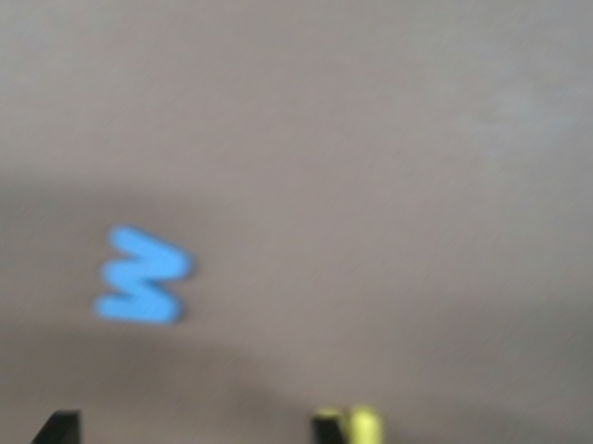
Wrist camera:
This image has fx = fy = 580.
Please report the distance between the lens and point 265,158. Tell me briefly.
Approximately 230 mm.
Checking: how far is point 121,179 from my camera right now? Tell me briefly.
Depth: 230 mm.
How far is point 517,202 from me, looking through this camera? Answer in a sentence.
Point 517,202 sits about 233 mm away.
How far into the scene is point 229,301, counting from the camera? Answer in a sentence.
It's roughly 236 mm from the lens.
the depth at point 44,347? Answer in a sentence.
I'd say 238 mm.
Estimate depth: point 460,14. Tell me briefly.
About 224 mm.
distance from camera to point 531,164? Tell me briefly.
Looks like 232 mm.
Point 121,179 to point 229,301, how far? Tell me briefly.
Somewhere around 67 mm.
